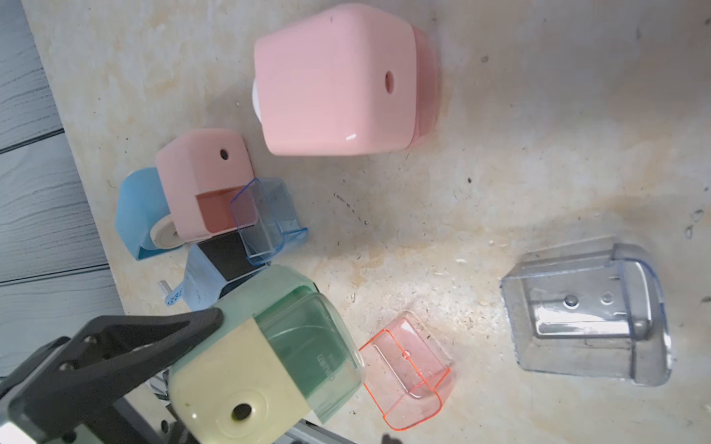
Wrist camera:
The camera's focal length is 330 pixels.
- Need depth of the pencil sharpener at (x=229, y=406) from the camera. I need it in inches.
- 5.4 inches
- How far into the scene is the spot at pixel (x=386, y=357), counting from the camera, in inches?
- 10.2 inches
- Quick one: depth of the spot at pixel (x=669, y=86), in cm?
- 14.4 centimeters
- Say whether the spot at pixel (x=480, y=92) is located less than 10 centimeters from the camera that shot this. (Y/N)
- N
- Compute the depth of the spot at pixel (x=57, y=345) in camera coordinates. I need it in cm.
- 16.9 centimeters
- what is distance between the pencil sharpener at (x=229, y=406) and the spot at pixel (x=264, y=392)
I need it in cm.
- 1.5 centimeters
